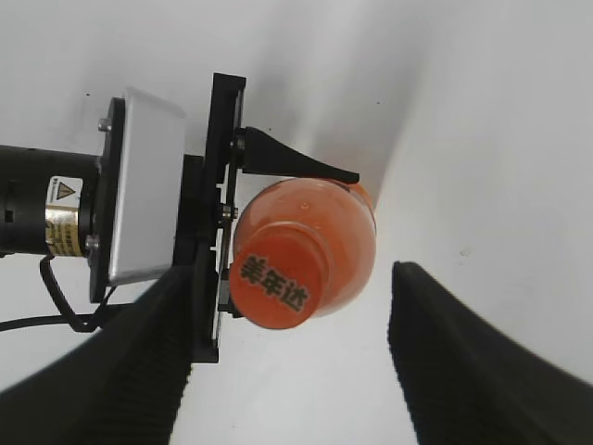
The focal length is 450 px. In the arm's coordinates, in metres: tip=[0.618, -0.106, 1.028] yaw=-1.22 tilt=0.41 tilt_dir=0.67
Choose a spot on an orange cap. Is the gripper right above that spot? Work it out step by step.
Orange cap: pixel (279, 271)
Spot straight below the gripper: (301, 285)
Offset right in the picture ≈ -0.007 m
Offset up in the picture ≈ 0.005 m
Picture right, in the arm's axes = (cos(yaw), sin(yaw)) = (cos(-1.22), sin(-1.22)) = (0.344, -0.939)
Picture up, in the arm's axes = (-sin(yaw), cos(yaw)) = (0.939, 0.344)
Move = offset right × picture right + offset up × picture up = -0.007 × (0.344, -0.939) + 0.005 × (0.939, 0.344) = (0.002, 0.008) m
Target = tip + move = (0.618, -0.106) + (0.002, 0.008) = (0.620, -0.098) m
Length of the move = √(0.002² + 0.008²) = 0.008 m
Lined up (within 0.02 m)? 0.008 < 0.02, so yes
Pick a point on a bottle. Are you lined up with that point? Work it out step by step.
Bottle: pixel (303, 247)
Spot straight below the gripper: (301, 285)
Offset right in the picture ≈ 0.000 m
Offset up in the picture ≈ 0.011 m
Picture right, in the arm's axes = (cos(yaw), sin(yaw)) = (cos(-1.22), sin(-1.22)) = (0.344, -0.939)
Picture up, in the arm's axes = (-sin(yaw), cos(yaw)) = (0.939, 0.344)
Move = offset right × picture right + offset up × picture up = 0.000 × (0.344, -0.939) + 0.011 × (0.939, 0.344) = (0.010, 0.004) m
Target = tip + move = (0.618, -0.106) + (0.010, 0.004) = (0.628, -0.102) m
Length of the move = √(0.010² + 0.004²) = 0.011 m
Lined up (within 0.02 m)? 0.011 < 0.02, so yes
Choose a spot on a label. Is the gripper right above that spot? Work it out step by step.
Label: pixel (62, 203)
Spot straight below the gripper: (301, 285)
Offset right in the picture ≈ -0.130 m
Offset up in the picture ≈ 0.022 m
Picture right, in the arm's axes = (cos(yaw), sin(yaw)) = (cos(-1.22), sin(-1.22)) = (0.344, -0.939)
Picture up, in the arm's axes = (-sin(yaw), cos(yaw)) = (0.939, 0.344)
Move = offset right × picture right + offset up × picture up = -0.130 × (0.344, -0.939) + 0.022 × (0.939, 0.344) = (-0.024, 0.130) m
Target = tip + move = (0.618, -0.106) + (-0.024, 0.130) = (0.594, 0.024) m
Length of the move = √((-0.024)² + 0.130²) = 0.132 m
Lined up (within 0.02 m)? 0.132 ≥ 0.02, so no
